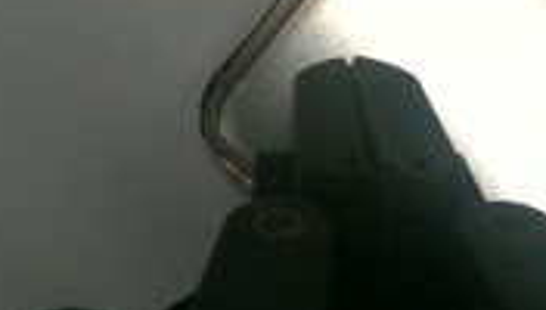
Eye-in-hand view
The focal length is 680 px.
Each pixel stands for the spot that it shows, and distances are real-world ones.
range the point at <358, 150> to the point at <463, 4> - 5.1 cm.
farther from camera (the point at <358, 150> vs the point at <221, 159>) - The point at <221, 159>.
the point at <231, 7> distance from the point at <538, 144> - 5.9 cm.
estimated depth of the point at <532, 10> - 11.5 cm.
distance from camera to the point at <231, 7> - 12.3 cm.
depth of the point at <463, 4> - 11.7 cm.
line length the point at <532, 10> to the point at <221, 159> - 6.1 cm.
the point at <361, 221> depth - 7.7 cm.
